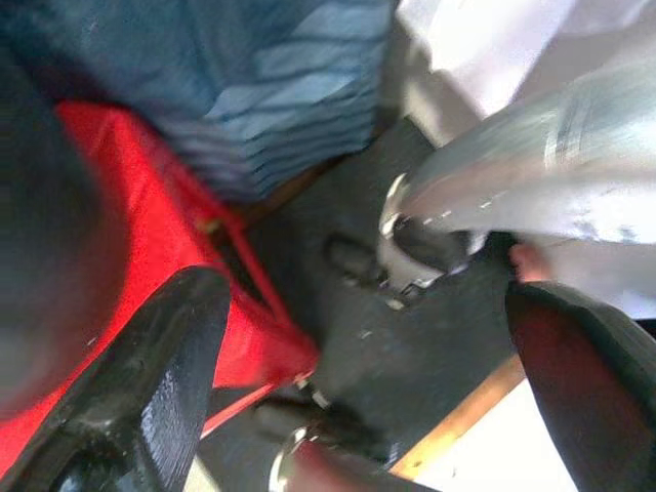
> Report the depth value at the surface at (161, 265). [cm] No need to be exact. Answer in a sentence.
From the viewpoint of this photo, the surface at (161, 265) is 32 centimeters away.
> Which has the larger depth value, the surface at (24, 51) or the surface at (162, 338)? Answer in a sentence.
Seen from the camera, of the surface at (24, 51) and the surface at (162, 338) the further one is the surface at (24, 51).
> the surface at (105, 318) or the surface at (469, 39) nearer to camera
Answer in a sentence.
Between the surface at (105, 318) and the surface at (469, 39), the one more in the foreground is the surface at (105, 318).
